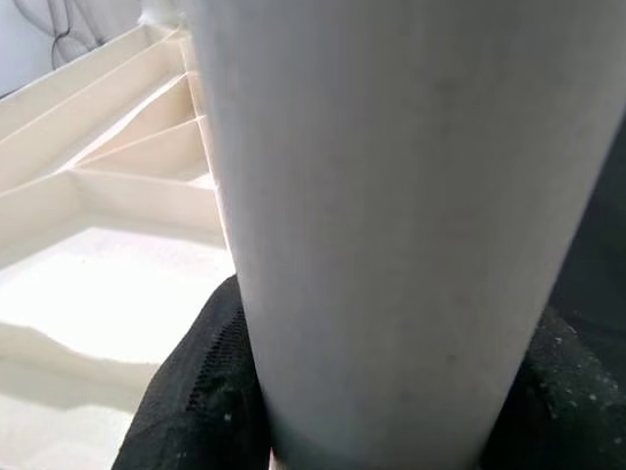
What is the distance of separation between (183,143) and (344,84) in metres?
0.287

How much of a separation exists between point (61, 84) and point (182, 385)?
362mm

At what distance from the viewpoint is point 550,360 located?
0.061 m

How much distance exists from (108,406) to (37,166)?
0.201 m

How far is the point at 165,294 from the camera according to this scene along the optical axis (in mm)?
227

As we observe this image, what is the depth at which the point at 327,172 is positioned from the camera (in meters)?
0.048

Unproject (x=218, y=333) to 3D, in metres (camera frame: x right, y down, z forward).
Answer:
(-0.014, 0.014, 0.069)

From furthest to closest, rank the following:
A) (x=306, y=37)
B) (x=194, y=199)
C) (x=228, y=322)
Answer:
1. (x=194, y=199)
2. (x=228, y=322)
3. (x=306, y=37)

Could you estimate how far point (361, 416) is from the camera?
5.5cm

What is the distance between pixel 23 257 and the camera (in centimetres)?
25.3

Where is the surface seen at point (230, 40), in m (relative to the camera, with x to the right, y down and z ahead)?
(-0.008, -0.019, 0.045)

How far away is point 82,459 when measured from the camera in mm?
164

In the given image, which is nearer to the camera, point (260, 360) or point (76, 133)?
point (260, 360)

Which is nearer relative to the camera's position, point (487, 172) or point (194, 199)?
point (487, 172)

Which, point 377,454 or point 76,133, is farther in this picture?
point 76,133

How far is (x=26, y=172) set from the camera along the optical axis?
0.306 m

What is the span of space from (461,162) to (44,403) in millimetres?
193

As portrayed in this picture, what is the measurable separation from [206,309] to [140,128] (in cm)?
28.9

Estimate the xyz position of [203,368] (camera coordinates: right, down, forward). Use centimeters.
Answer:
(-1.5, 1.8, 6.4)

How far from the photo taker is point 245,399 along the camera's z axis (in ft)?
0.207

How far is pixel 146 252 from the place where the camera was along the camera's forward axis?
25.3 centimetres

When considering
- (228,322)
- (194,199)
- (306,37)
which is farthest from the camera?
(194,199)
